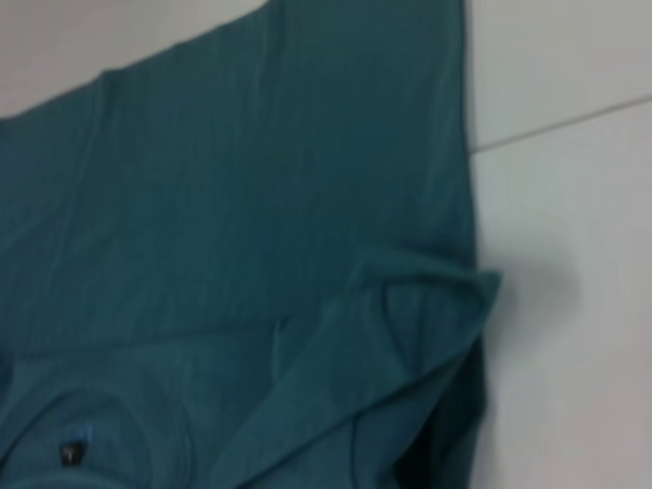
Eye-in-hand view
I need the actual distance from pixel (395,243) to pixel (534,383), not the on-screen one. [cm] 10.8
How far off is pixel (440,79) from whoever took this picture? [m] 0.389
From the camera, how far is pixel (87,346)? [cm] 43.5
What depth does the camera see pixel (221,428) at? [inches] 13.7
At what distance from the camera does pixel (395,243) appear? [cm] 34.6
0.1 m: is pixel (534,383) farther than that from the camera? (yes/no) yes
